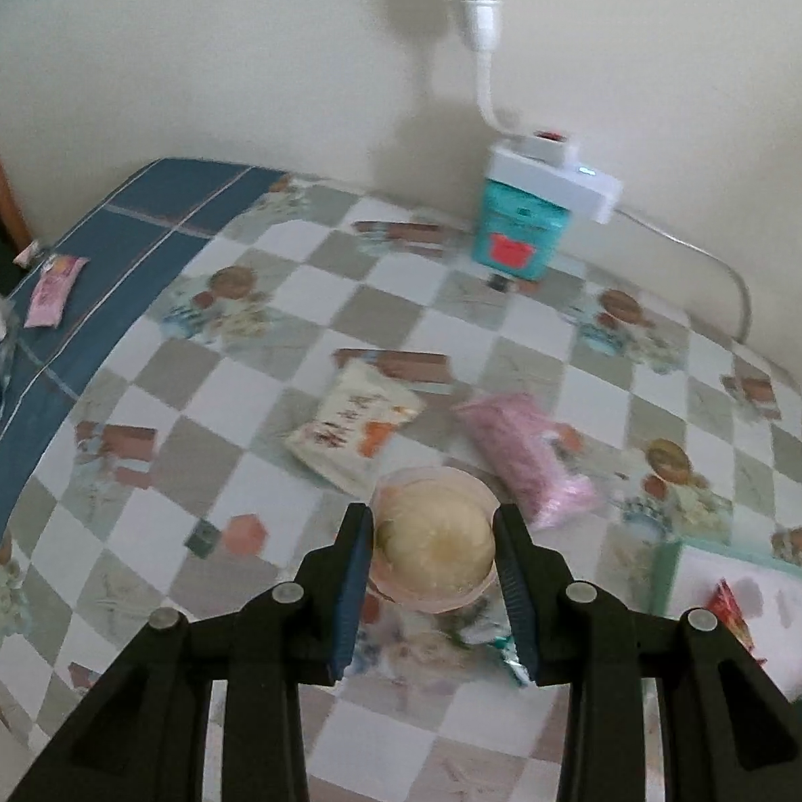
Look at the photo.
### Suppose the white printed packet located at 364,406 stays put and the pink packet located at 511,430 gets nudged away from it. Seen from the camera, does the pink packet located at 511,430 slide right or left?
right

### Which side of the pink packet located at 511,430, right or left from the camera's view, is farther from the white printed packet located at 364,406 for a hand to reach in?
right

